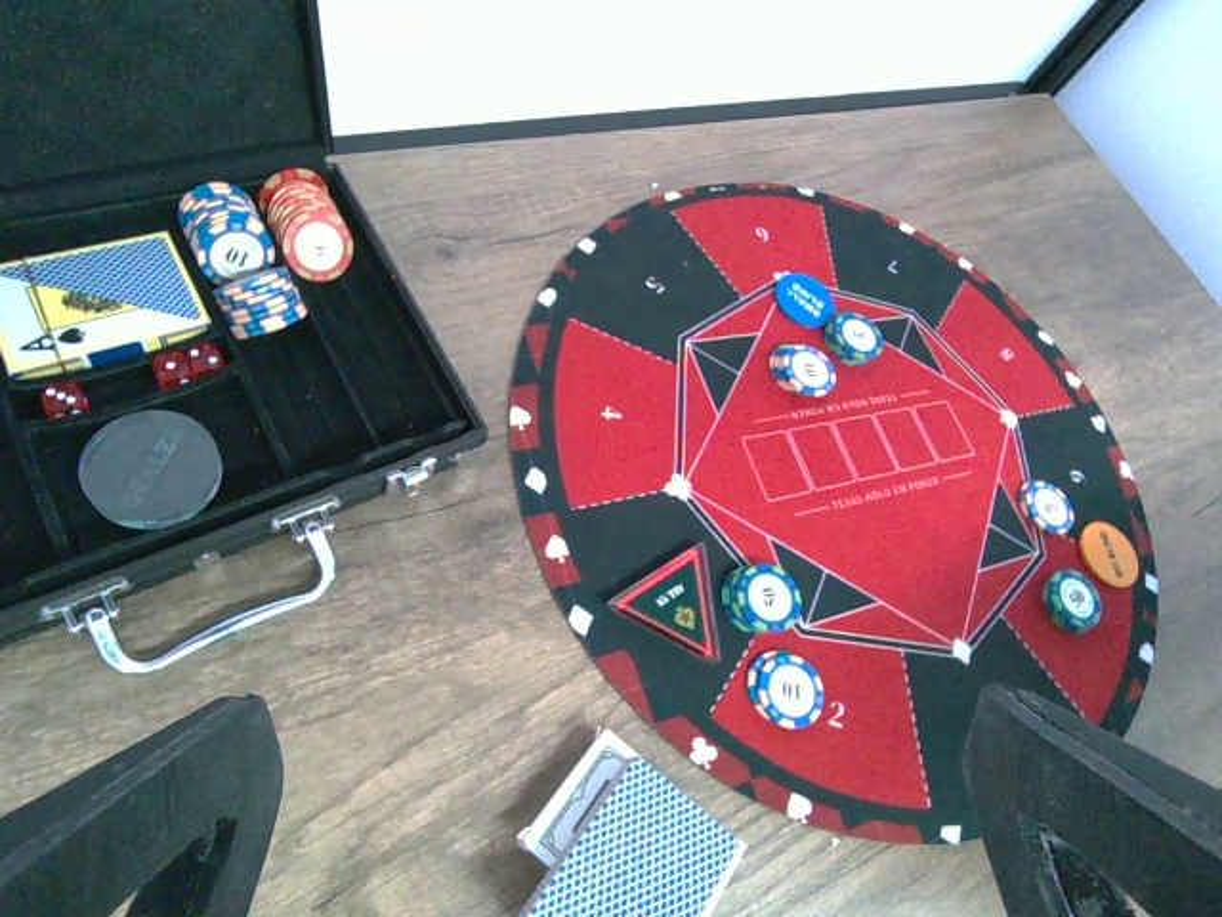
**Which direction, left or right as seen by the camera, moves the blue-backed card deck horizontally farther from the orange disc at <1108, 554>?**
left

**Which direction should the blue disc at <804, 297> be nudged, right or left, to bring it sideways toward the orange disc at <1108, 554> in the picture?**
right

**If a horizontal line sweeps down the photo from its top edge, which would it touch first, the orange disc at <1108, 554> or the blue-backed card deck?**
the orange disc

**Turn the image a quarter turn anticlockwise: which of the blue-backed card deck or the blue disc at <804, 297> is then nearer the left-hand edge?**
the blue disc

